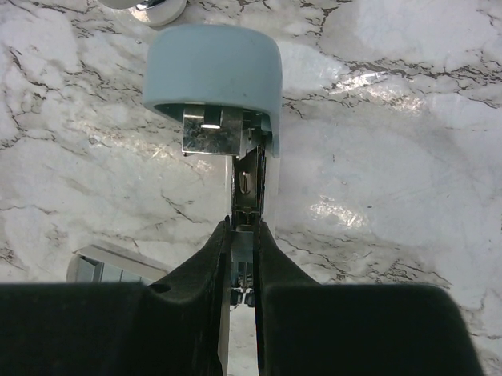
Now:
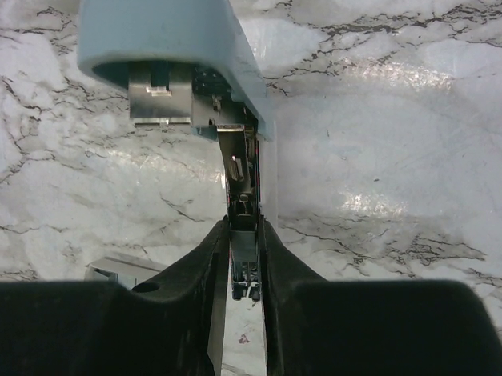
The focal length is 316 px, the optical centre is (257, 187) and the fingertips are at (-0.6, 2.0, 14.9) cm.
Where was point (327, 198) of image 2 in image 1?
[323, 216]
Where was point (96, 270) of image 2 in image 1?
[82, 257]
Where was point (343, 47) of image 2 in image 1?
[361, 83]
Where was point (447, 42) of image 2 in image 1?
[452, 96]
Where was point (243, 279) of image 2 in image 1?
[238, 285]
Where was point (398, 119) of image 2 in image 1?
[398, 155]
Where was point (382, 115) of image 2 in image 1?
[384, 150]
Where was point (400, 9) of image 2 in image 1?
[417, 58]
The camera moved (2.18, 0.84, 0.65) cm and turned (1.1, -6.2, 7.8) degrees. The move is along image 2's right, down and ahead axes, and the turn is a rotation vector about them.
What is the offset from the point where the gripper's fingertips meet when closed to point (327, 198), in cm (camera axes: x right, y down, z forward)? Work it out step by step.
Match in image 1: (323, 216)
Lens distortion: small
Corrected for the turn = (323, 216) rotated by (-1.1, 6.2, -7.8) degrees = (364, 211)
Shift in x = 364 - 327 = 37 px
Pixels from centre = 364 - 257 = 107 px
Depth = (focal length * move right - pixels from centre * move ahead) / shift = (316 * 2.18 - 107 * 0.65) / 37 = (688.88 - 69.55) / 37 = 619.33 / 37 = 16.7 cm
Right of the camera = (x - centre x) * depth / focal length = (327 - 257) * 16.7 / 316 = 3.7 cm
Down from the camera = (y - centre y) * depth / focal length = (198 - 187) * 16.7 / 316 = 0.6 cm
Offset = (right, down, depth) - fingertips = (3.7, 0.6, 16.7) - (-0.6, 2.0, 14.9) = (4.3, -1.4, 1.8) cm
Would the fingertips close on that exact spot? no
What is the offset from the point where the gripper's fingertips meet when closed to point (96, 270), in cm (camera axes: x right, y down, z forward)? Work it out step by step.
Match in image 1: (82, 257)
Lens distortion: small
Corrected for the turn = (82, 257) rotated by (-1.1, 6.2, -7.8) degrees = (134, 280)
Shift in x = 134 - 96 = 38 px
Pixels from centre = 134 - 257 = -123 px
Depth = (focal length * move right - pixels from centre * move ahead) / shift = (316 * 2.18 - (-123) * 0.65) / 38 = (688.88 - (-79.95)) / 38 = 768.83 / 38 = 20.2 cm
Right of the camera = (x - centre x) * depth / focal length = (96 - 257) * 20.2 / 316 = -10.3 cm
Down from the camera = (y - centre y) * depth / focal length = (270 - 187) * 20.2 / 316 = 5.3 cm
Offset = (right, down, depth) - fingertips = (-10.3, 5.3, 20.2) - (-0.6, 2.0, 14.9) = (-9.7, 3.3, 5.3) cm
Would the fingertips close on that exact spot? no
